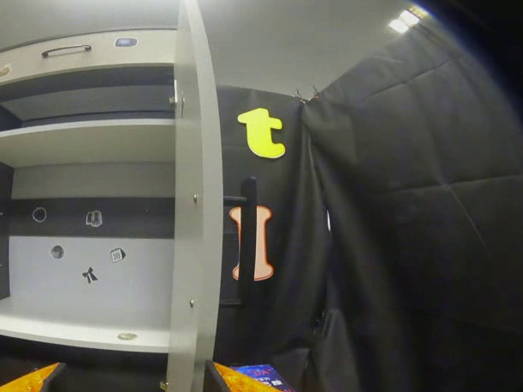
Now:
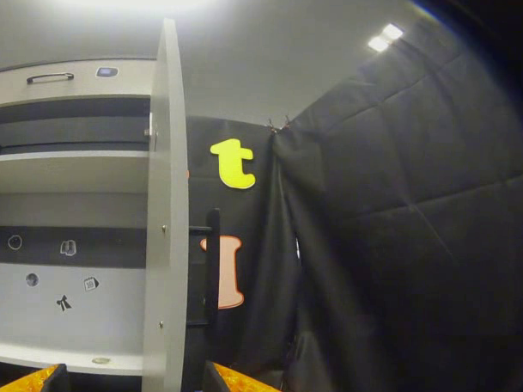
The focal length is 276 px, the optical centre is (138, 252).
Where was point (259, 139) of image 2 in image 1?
[288, 109]
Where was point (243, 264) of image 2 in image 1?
[273, 235]
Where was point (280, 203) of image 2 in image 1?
[310, 174]
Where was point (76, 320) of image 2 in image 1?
[102, 292]
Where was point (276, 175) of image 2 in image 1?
[307, 146]
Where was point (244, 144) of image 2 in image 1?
[272, 114]
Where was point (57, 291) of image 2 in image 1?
[84, 263]
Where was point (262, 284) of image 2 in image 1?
[292, 257]
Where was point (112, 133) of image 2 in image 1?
[136, 102]
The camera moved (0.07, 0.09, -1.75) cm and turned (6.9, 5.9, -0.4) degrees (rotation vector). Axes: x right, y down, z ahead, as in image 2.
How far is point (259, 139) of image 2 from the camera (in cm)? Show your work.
In image 1: (288, 109)
Lens distortion: too large to triangulate
Depth ~ 110.3 cm
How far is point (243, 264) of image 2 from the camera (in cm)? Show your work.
In image 1: (273, 235)
Lens distortion: too large to triangulate
Depth ~ 103.0 cm
